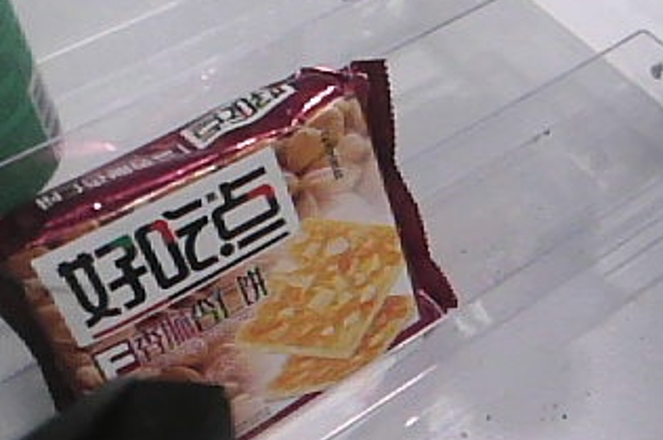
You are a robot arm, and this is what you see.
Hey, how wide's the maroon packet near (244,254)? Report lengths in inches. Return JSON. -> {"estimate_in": 5.4}
